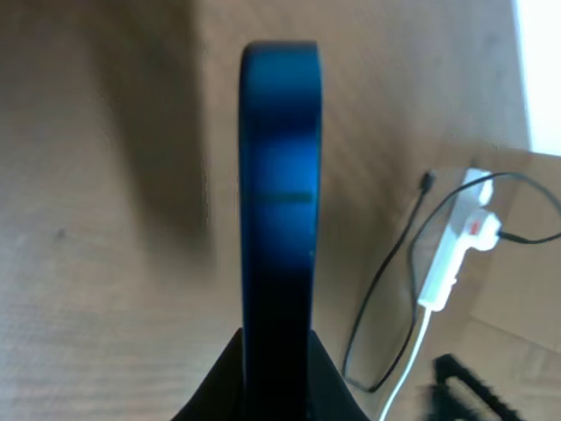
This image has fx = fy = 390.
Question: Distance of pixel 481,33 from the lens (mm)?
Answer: about 445 mm

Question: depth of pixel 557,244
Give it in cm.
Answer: about 82.4 cm

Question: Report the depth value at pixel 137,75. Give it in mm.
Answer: about 160 mm

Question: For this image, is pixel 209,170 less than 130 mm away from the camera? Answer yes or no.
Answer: no

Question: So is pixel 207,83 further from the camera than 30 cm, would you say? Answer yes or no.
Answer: no

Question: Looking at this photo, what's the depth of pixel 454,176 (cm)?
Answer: about 51.8 cm

